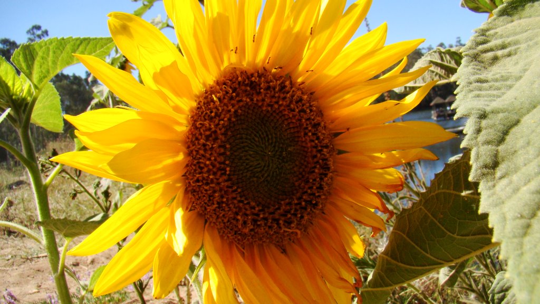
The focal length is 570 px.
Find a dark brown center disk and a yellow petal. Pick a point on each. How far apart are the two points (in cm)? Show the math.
Dark brown center disk: pixel (258, 158), depth ~ 40.9 cm
Yellow petal: pixel (392, 137), depth ~ 41.7 cm
Offset across the image ~ 9.8 cm
Depth offset = 41.7 - 40.9 = 0.8 cm
Straight-line distance = sqrt(offset across the image**2 + depth offset**2) = sqrt(9.8**2 + 0.8**2) = 9.8 cm
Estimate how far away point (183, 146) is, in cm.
39.4
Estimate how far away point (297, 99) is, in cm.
42.5
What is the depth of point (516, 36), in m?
0.29
